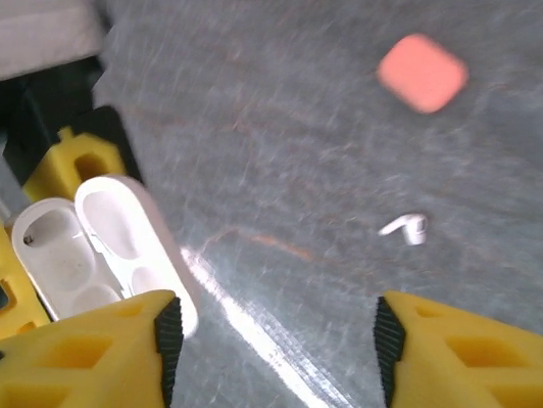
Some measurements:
<question>Tapping the white earbud at pixel [412, 223] on its right edge sends it which way, toward the centre or away from the centre of the image?</question>
<answer>toward the centre</answer>
<question>Is the white charging case at pixel [102, 248] neither right of the centre nor in the exact middle of the photo?</question>
<answer>yes</answer>
